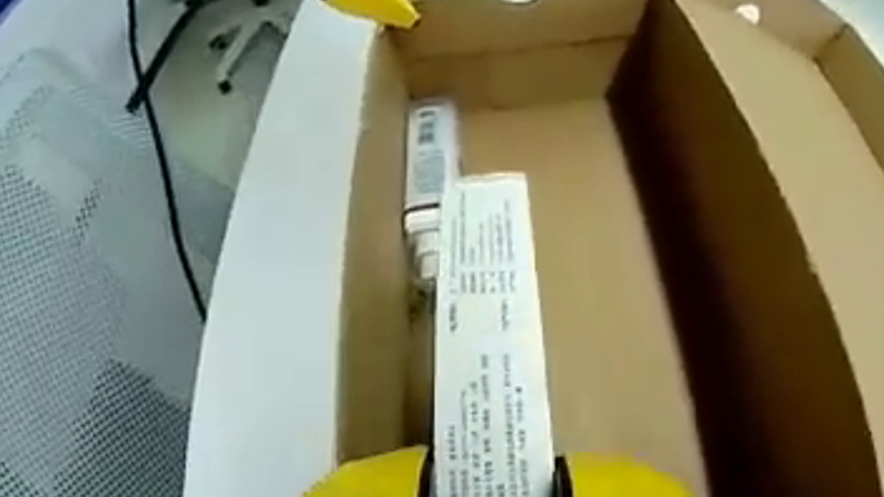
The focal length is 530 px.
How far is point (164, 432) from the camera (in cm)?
23.7
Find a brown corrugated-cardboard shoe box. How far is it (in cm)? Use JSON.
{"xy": [782, 320], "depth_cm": 17.2}
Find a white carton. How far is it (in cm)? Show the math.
Position in the image: (490, 400)
Opposite edges: (435, 380), (546, 380)
Apparent size = 546 - 435 = 111 px
Actual size ~ 2.5 cm
Distance = focal length * actual size / apparent size = 530 * 2.5 / 111 = 11.9 cm
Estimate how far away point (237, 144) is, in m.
1.460
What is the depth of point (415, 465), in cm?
10.0
